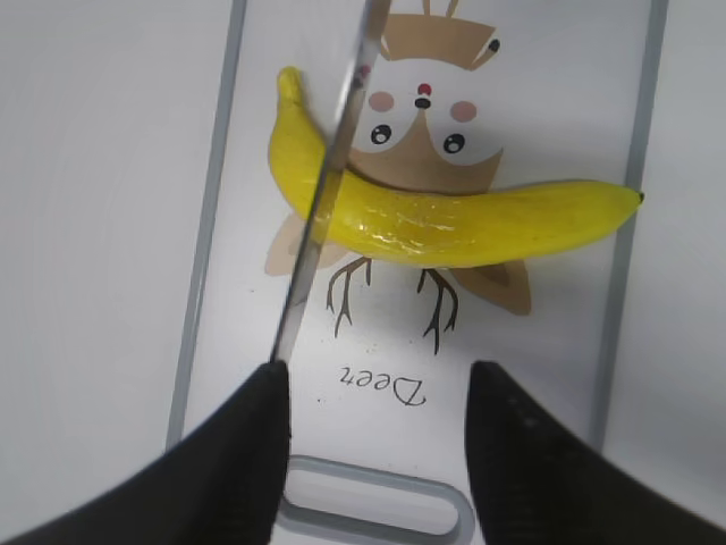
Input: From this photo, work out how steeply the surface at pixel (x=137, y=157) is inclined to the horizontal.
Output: 0 deg
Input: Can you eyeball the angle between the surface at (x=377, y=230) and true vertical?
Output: 77 deg
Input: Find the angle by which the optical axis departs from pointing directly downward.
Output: 6 deg
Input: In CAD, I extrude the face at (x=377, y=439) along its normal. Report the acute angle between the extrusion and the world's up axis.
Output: 1 deg
